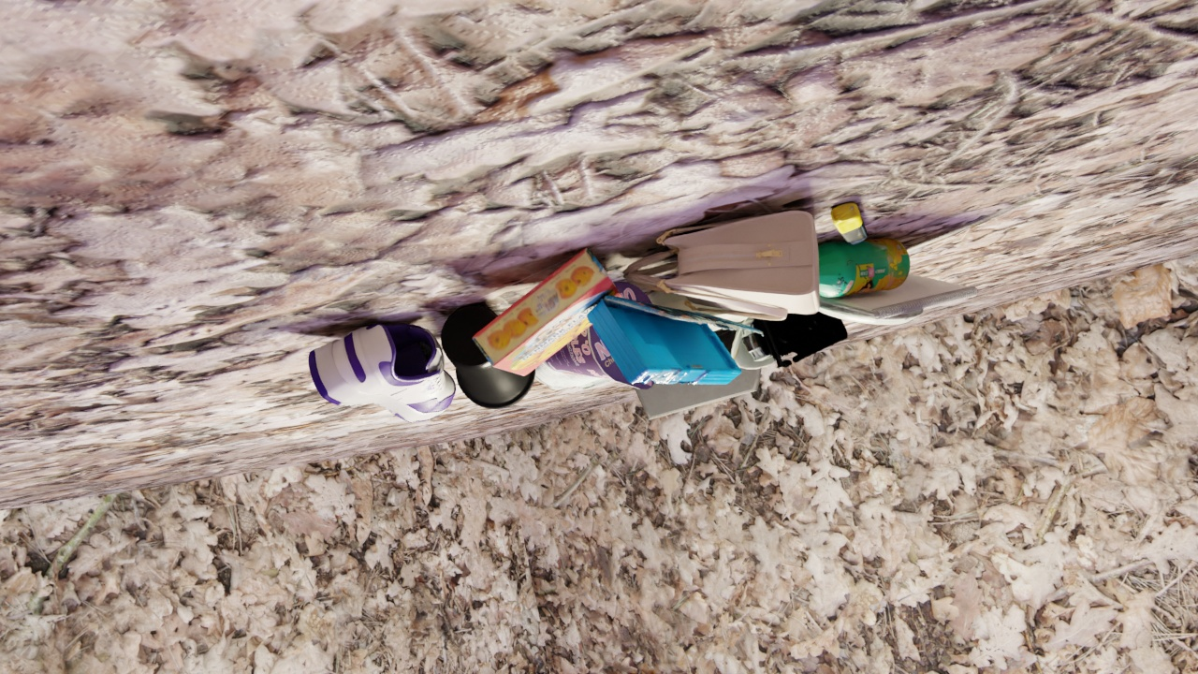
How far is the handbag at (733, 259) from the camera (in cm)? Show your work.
Edge pixels: (625, 272), (817, 238)
Real size ≈ 20.1 cm
Size in pixels = √((817 - 625)² + (272 - 238)²) = 195 px
Focal length ≈ 860 px
Depth = focal length × real size / size in pixels = 860 × 20.1 / 195 = 88.6 cm
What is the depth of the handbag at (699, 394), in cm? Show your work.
Edge pixels: (641, 405), (760, 375)
Real size ≈ 20.0 cm
Size in pixels = √((760 - 641)² + (405 - 375)²) = 123 px
Depth = focal length × real size / size in pixels = 860 × 20.0 / 123 = 139.8 cm
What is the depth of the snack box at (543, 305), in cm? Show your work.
Edge pixels: (490, 362), (606, 270)
Real size ≈ 15.3 cm
Size in pixels = √((606 - 490)² + (362 - 270)²) = 148 px
Depth = focal length × real size / size in pixels = 860 × 15.3 / 148 = 88.9 cm
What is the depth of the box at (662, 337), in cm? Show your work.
Edge pixels: (588, 321), (740, 370)
Real size ≈ 17.3 cm
Size in pixels = √((740 - 588)² + (370 - 321)²) = 160 px
Depth = focal length × real size / size in pixels = 860 × 17.3 / 160 = 93.0 cm
